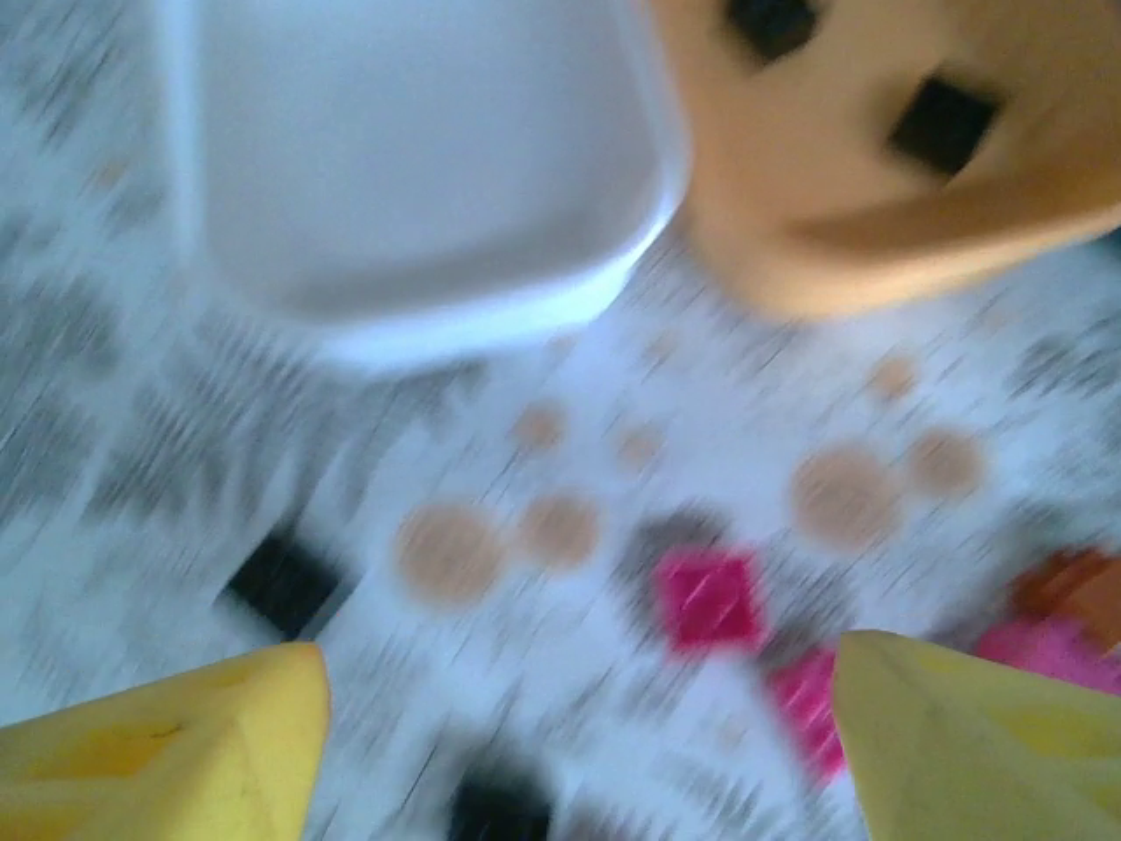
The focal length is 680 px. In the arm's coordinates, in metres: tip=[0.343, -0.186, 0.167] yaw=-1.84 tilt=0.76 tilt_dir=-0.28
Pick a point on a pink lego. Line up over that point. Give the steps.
Pink lego: pixel (706, 586)
Spot straight below the gripper: (573, 652)
Error right in the picture ≈ 0.044 m
Error up in the picture ≈ 0.020 m
Picture right, in the arm's axes = (cos(yaw), sin(yaw)) = (cos(-1.84), sin(-1.84)) = (-0.266, -0.964)
Picture up, in the arm's axes = (-sin(yaw), cos(yaw)) = (0.964, -0.266)
Move = error right × picture right + error up × picture up = 0.044 × (-0.266, -0.964) + 0.020 × (0.964, -0.266) = (0.008, -0.048) m
Goal = tip + move = (0.343, -0.186) + (0.008, -0.048) = (0.351, -0.234) m
Length of the move = √(0.008² + (-0.048)²) = 0.049 m
Lined up already (within 0.02 m)? 0.049 ≥ 0.02, so no
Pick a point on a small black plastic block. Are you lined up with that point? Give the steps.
Small black plastic block: pixel (943, 123)
Spot straight below the gripper: (573, 652)
Error right in the picture ≈ 0.147 m
Error up in the picture ≈ 0.192 m
Picture right, in the arm's axes = (cos(yaw), sin(yaw)) = (cos(-1.84), sin(-1.84)) = (-0.266, -0.964)
Picture up, in the arm's axes = (-sin(yaw), cos(yaw)) = (0.964, -0.266)
Move = error right × picture right + error up × picture up = 0.147 × (-0.266, -0.964) + 0.192 × (0.964, -0.266) = (0.146, -0.193) m
Goal = tip + move = (0.343, -0.186) + (0.146, -0.193) = (0.489, -0.379) m
Length of the move = √(0.146² + (-0.193)²) = 0.242 m
Lined up (within 0.02 m)? 0.242 ≥ 0.02, so no
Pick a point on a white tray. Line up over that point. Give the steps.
White tray: pixel (433, 179)
Spot straight below the gripper: (573, 652)
Error right in the picture ≈ -0.056 m
Error up in the picture ≈ 0.190 m
Picture right, in the arm's axes = (cos(yaw), sin(yaw)) = (cos(-1.84), sin(-1.84)) = (-0.266, -0.964)
Picture up, in the arm's axes = (-sin(yaw), cos(yaw)) = (0.964, -0.266)
Move = error right × picture right + error up × picture up = -0.056 × (-0.266, -0.964) + 0.190 × (0.964, -0.266) = (0.198, 0.003) m
Goal = tip + move = (0.343, -0.186) + (0.198, 0.003) = (0.541, -0.183) m
Length of the move = √(0.198² + 0.003²) = 0.198 m
Lined up already (within 0.02 m)? 0.198 ≥ 0.02, so no
